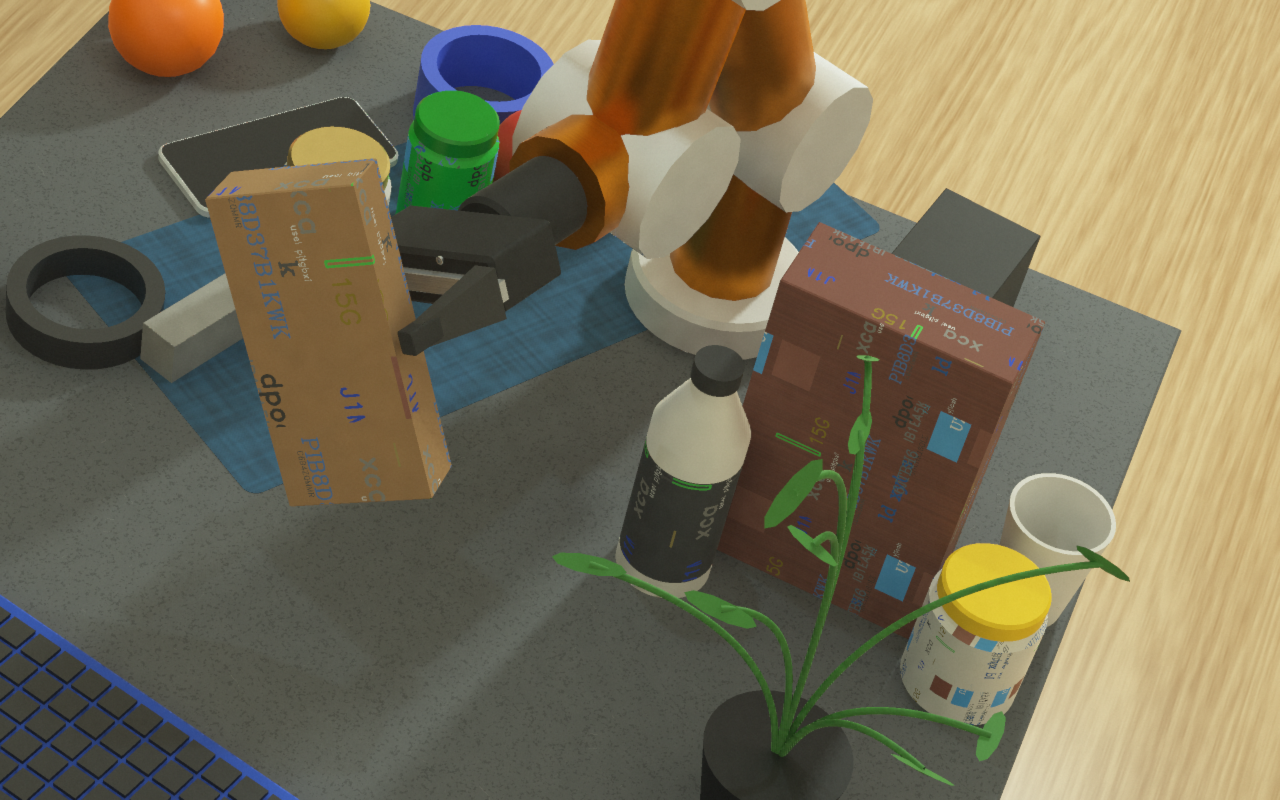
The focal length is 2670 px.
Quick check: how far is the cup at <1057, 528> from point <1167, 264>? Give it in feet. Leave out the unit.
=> 4.5
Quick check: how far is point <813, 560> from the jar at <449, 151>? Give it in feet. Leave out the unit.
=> 1.2
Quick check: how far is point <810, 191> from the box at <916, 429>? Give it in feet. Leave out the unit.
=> 0.8
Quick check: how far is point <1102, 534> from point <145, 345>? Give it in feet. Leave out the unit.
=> 2.0
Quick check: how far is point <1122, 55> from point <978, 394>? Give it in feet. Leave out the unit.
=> 6.0
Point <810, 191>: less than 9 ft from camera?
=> yes
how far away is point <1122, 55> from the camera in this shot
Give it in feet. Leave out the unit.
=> 10.7
